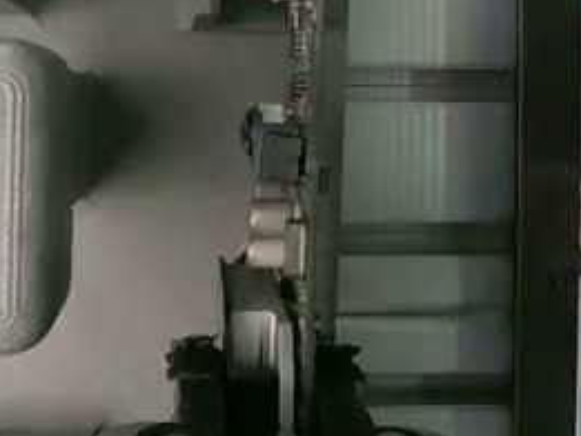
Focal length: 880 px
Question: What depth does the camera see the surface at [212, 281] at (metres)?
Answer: Around 0.224 m.

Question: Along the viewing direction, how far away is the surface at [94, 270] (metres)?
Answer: Around 0.220 m.

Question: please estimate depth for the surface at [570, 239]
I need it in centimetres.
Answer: Around 22.1 cm.

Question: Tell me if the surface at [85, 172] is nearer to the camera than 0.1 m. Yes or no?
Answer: No.

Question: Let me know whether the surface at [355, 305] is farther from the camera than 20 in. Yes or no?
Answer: No.

